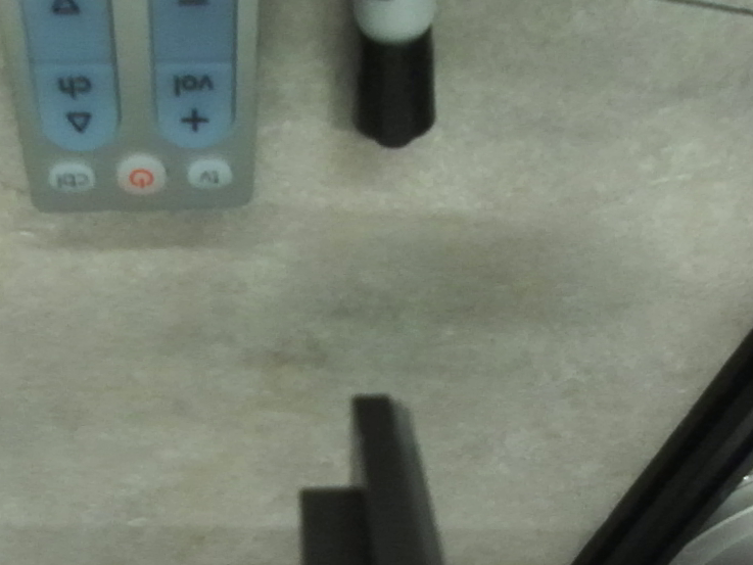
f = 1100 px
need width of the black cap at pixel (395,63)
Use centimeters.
About 1.6 cm.
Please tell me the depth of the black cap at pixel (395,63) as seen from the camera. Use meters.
About 0.221 m.
